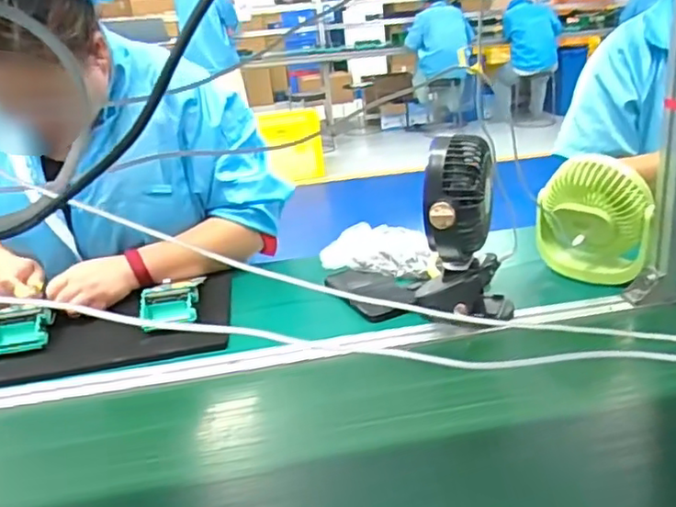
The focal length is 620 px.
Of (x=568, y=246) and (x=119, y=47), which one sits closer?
(x=568, y=246)

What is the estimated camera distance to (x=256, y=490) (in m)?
1.200

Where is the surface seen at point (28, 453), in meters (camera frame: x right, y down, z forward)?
(-0.533, 0.345, 1.119)

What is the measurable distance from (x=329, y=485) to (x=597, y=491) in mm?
493

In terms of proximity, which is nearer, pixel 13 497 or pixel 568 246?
pixel 568 246

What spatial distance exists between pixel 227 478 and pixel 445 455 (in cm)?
42.4

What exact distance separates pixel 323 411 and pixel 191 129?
555 mm

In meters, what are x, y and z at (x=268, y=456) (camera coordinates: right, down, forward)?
(-0.128, 0.378, 1.178)

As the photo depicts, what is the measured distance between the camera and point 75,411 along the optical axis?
1.141 metres

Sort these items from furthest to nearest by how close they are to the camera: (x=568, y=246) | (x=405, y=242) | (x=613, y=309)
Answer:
(x=405, y=242) > (x=568, y=246) > (x=613, y=309)

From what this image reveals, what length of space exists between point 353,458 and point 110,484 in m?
0.448

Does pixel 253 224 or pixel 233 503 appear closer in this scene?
pixel 253 224

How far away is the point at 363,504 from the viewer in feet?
3.795

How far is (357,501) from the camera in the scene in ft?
3.813

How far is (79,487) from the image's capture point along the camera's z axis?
1.151m

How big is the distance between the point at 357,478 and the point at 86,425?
500mm

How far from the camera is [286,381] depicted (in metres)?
1.185

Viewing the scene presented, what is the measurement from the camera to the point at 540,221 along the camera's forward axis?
36.21 inches

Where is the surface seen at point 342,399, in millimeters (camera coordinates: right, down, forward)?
(8, 273, 1166)

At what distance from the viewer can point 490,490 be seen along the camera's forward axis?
104.3 centimetres

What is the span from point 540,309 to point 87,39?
741 millimetres

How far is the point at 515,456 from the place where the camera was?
1.012 metres

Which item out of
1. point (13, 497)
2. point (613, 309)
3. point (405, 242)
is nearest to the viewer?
point (613, 309)
